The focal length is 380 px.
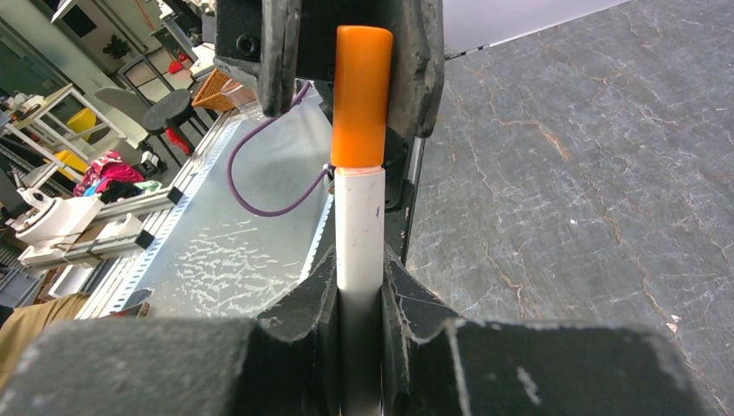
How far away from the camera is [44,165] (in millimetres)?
3218

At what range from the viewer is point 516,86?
1.647ft

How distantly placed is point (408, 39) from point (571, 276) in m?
0.30

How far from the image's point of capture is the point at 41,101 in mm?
3836

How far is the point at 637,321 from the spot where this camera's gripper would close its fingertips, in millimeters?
237

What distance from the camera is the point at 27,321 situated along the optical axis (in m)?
0.76

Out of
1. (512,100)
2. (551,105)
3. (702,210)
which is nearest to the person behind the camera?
(702,210)

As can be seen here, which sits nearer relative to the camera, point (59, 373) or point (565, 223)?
point (59, 373)

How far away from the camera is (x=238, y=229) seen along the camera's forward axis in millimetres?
575

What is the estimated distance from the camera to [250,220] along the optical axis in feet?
1.89

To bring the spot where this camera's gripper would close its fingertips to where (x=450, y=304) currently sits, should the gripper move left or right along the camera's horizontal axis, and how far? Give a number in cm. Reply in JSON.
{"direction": "right", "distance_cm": 7.9}

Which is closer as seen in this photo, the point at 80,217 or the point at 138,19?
the point at 80,217

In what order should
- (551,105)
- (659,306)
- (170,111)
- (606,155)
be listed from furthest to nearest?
1. (170,111)
2. (551,105)
3. (606,155)
4. (659,306)

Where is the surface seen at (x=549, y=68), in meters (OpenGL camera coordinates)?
(0.245, 0.186, -0.494)

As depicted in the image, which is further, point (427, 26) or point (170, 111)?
point (170, 111)

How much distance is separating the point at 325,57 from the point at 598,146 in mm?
351

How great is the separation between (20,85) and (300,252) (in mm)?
5252

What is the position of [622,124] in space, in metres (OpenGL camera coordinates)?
(0.265, 0.087, -0.382)

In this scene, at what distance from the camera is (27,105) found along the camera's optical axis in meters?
3.80

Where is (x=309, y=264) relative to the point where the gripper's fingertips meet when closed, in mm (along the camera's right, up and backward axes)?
(-66, -50, -304)

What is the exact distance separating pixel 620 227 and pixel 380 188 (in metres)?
0.31

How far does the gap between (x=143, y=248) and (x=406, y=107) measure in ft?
2.37

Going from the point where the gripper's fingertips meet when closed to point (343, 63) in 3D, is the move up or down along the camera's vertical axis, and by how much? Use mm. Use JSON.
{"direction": "up", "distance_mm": 49}

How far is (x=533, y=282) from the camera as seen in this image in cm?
31.8

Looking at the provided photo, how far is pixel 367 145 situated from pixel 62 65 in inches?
219.38

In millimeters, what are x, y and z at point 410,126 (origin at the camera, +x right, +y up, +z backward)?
(9, 17, -76)

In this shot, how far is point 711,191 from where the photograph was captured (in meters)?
0.30
